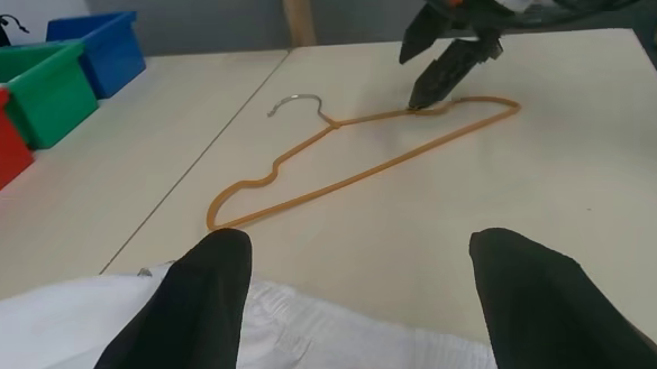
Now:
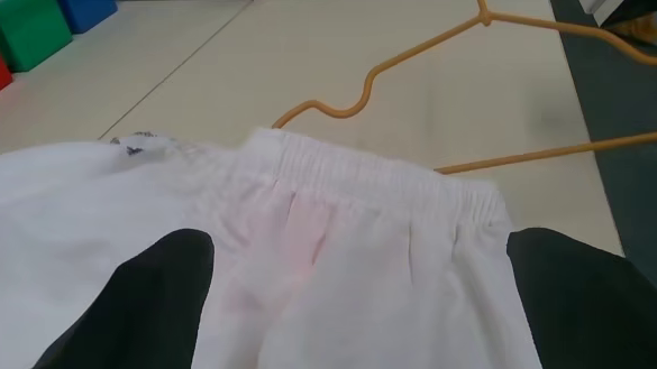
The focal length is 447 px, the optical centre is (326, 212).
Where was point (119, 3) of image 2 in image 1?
[148, 60]
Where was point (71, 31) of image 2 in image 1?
[96, 97]
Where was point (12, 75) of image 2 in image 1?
[33, 154]
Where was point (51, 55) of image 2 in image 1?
[75, 127]
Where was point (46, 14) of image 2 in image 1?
[70, 83]
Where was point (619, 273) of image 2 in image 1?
on the gripper
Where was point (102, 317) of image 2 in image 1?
on the gripper
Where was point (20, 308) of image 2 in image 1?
out of view
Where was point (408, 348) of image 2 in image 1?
out of view
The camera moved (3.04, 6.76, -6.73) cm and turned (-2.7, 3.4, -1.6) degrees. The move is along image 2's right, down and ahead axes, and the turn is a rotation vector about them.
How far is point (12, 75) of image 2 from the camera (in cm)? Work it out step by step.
Match in image 1: (33, 154)
Lens distortion: small
Without the rotation = (33, 154) rotated by (2.7, -3.4, 1.6) degrees = (-7, 121)
Parallax in y = 121 − 75 = 46 px
Pixels from centre = 121 − 212 = -91 px
Depth = (focal length × move down − pixels from centre × move ahead) / parallax = (447 × 6.76 − (-91) × (-6.73)) / 46 = (3021.72 − 612.43) / 46 = 2409.29 / 46 = 52.4 cm
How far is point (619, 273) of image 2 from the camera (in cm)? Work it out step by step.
Match in image 1: it moves with the camera, so can't triangulate
Depth by eye ≈ 7.3 cm
